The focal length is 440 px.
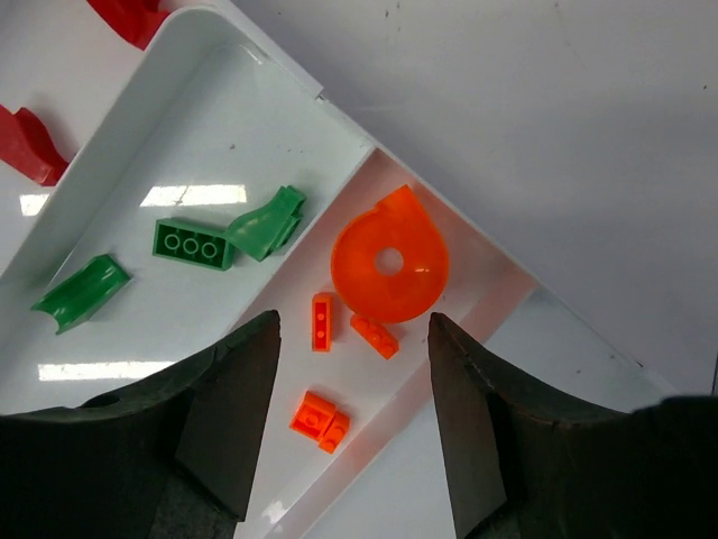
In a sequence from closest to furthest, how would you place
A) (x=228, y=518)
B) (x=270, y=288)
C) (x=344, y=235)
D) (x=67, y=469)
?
(x=67, y=469) → (x=228, y=518) → (x=344, y=235) → (x=270, y=288)

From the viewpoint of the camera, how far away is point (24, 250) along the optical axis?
6.51 inches

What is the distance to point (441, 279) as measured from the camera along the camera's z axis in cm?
18.2

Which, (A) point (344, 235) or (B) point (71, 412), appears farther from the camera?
(A) point (344, 235)

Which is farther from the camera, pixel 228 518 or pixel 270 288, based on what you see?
pixel 270 288

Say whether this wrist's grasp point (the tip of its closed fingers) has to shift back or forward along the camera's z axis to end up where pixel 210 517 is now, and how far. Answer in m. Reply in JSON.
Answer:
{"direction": "back", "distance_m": 0.061}

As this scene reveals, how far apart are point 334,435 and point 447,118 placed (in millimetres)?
149

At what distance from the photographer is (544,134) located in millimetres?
187

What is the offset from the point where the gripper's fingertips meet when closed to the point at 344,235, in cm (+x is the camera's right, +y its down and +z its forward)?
(-0.4, -3.1, 2.8)

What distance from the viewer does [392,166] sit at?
187mm

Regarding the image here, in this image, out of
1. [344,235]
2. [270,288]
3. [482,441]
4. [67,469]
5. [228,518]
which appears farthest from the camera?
[270,288]

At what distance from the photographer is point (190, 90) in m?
0.182

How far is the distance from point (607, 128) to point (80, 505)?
210 mm

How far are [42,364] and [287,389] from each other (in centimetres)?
11.8

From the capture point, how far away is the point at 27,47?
0.588ft

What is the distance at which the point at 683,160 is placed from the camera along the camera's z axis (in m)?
0.188

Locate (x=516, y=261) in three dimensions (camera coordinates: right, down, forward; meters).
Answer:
(0.056, -0.002, 0.165)

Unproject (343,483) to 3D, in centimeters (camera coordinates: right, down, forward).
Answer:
(-1.1, 9.7, 19.6)

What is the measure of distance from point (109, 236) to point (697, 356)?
0.275 m

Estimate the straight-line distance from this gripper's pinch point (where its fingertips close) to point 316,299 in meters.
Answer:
0.044

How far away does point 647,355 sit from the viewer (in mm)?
203

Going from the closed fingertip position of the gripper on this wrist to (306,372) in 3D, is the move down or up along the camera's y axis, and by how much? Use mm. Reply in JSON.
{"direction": "down", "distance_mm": 31}

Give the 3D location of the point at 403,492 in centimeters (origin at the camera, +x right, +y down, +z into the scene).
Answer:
(1.8, 11.2, 21.8)

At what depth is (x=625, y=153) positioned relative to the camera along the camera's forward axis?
18.8cm

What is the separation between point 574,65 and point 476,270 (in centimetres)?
9.4
